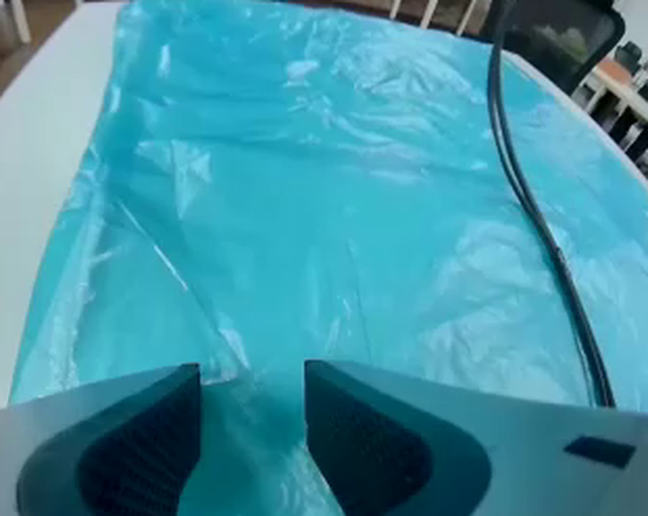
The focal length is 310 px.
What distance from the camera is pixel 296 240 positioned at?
0.510 feet

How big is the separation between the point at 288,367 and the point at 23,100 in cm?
25.7

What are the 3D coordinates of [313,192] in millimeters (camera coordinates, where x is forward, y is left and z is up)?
(176, 5, 37)

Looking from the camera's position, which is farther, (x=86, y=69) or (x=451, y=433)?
(x=86, y=69)

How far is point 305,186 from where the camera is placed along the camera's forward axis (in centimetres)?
17.7

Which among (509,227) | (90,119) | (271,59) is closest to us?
(90,119)

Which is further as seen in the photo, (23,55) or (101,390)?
(23,55)

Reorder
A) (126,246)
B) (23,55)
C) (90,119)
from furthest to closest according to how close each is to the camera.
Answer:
1. (23,55)
2. (90,119)
3. (126,246)

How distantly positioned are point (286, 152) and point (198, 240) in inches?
3.33

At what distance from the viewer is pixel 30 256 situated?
0.347ft

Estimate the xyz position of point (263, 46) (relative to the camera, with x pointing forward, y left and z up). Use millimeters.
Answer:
(264, 52, 209)

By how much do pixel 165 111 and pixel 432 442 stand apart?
0.217 m

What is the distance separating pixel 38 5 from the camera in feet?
5.331

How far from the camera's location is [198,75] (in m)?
0.207

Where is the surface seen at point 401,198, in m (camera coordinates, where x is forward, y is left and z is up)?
(0.196, -0.048, 0.036)

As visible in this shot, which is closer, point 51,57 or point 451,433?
point 451,433

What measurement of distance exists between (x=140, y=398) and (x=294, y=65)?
11.29 inches

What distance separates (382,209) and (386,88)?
0.164 meters

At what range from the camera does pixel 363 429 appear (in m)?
0.083

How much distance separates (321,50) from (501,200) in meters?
0.229

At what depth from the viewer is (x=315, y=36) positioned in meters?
0.313

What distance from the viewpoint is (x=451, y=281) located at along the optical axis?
17.2 cm

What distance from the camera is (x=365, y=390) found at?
8.5cm
